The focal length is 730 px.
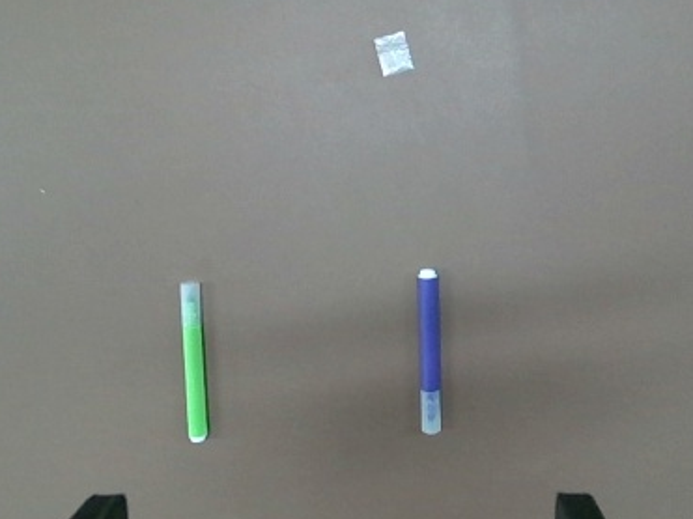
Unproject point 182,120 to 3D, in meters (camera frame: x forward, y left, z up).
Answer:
(0.576, 0.129, 0.110)

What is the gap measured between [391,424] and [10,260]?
341 millimetres

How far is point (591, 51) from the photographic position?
1.736 feet

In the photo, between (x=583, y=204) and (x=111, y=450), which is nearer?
(x=583, y=204)

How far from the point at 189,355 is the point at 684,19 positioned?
1.522ft

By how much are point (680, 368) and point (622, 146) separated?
0.180 m

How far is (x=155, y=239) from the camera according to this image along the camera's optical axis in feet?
1.945

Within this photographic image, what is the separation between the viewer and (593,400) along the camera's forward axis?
22.32 inches

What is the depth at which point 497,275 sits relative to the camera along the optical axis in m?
0.562

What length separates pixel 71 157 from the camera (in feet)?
1.941

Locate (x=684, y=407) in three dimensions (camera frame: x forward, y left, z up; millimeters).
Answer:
(558, -267, -117)

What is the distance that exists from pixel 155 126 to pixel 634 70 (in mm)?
372

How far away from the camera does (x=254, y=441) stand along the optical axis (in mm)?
607

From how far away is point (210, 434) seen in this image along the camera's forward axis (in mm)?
611

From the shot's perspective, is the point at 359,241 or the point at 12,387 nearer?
the point at 359,241

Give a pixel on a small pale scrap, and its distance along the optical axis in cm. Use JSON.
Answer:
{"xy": [393, 55], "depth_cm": 54.8}

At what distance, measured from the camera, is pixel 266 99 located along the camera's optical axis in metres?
0.565
